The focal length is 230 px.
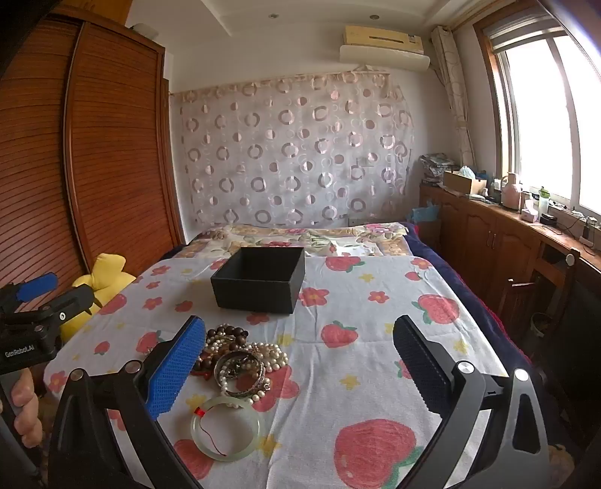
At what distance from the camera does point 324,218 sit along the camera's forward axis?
2.185 meters

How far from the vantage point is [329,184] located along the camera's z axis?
205.9 centimetres

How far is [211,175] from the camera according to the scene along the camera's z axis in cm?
205.0

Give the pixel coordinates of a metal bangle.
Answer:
(240, 372)

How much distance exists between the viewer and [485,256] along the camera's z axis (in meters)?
1.103

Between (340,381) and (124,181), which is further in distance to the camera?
(124,181)

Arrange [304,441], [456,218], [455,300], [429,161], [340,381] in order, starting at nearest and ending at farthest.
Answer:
[304,441], [340,381], [455,300], [456,218], [429,161]

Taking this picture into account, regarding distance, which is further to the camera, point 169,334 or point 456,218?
point 456,218

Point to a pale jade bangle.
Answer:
(225, 429)

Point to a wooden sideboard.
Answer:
(507, 233)

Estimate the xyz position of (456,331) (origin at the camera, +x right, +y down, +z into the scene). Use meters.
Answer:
(0.218, 0.108, 0.254)

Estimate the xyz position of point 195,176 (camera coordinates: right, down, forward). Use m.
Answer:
(-1.043, -0.769, 2.055)

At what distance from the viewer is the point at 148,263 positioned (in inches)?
41.70

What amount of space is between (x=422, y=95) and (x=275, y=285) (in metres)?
2.387

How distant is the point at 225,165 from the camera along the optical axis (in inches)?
79.15

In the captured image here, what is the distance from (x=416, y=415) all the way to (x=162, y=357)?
0.223 m

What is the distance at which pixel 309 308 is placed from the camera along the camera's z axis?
34.3 centimetres

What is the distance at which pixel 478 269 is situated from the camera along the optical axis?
3.864 feet

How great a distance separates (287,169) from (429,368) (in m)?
2.116

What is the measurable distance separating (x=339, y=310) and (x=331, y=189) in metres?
1.887
